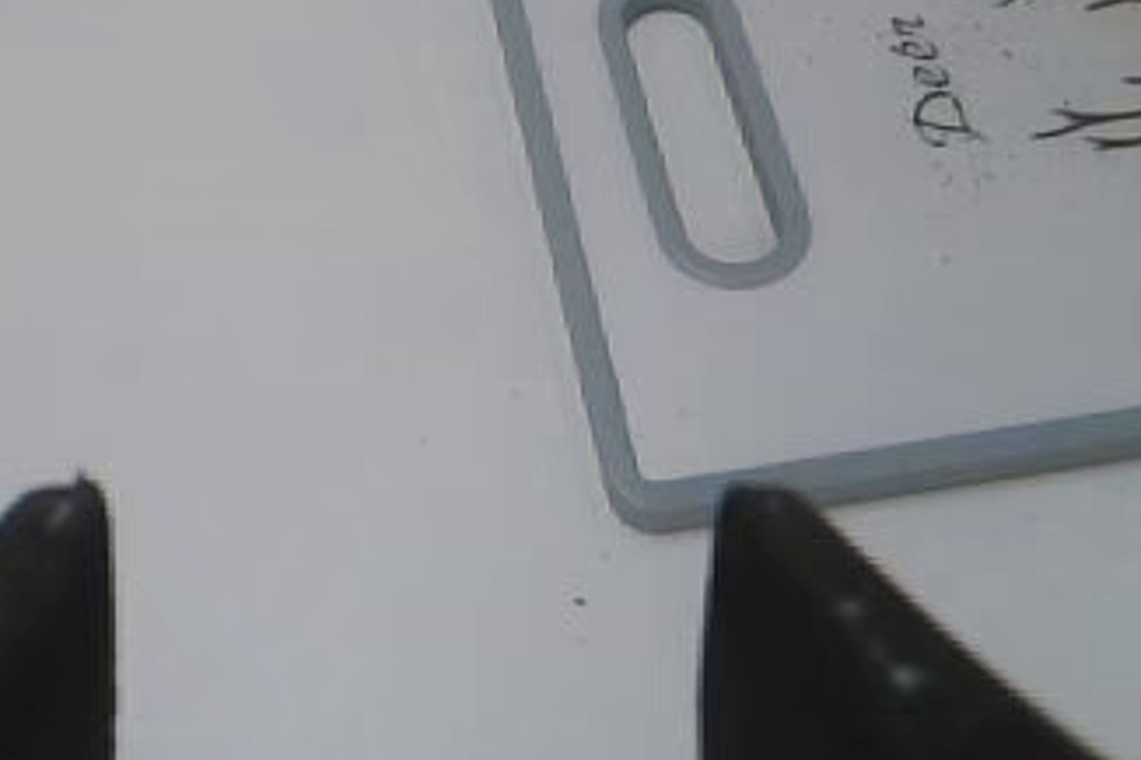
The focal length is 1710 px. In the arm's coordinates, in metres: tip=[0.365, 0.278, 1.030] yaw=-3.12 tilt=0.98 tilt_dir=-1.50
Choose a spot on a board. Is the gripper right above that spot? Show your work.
Board: pixel (645, 408)
Spot straight below the gripper: below the picture
Offset right in the picture: about 0.044 m
Offset up in the picture: about 0.152 m
Picture right, in the arm's axes = (cos(yaw), sin(yaw)) = (cos(-3.12), sin(-3.12)) = (-1.000, -0.022)
Picture up, in the arm's axes = (-sin(yaw), cos(yaw)) = (0.022, -1.000)
Move = offset right * picture right + offset up * picture up = 0.044 * (-1.000, -0.022) + 0.152 * (0.022, -1.000) = (-0.041, -0.153) m
Goal = tip + move = (0.365, 0.278) + (-0.041, -0.153) = (0.324, 0.125) m
Distance to move = sqrt((-0.041)^2 + (-0.153)^2) = 0.158 m
Lined up (within 0.02 m)? 0.158 >= 0.02, so no
